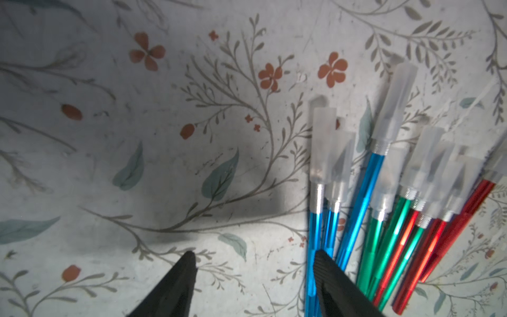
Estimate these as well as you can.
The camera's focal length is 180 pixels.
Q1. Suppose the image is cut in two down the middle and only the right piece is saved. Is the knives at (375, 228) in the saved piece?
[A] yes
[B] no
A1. A

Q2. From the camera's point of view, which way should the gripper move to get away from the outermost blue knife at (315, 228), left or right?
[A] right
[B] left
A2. B

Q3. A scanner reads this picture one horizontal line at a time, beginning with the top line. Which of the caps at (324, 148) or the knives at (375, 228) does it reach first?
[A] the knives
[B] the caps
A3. B

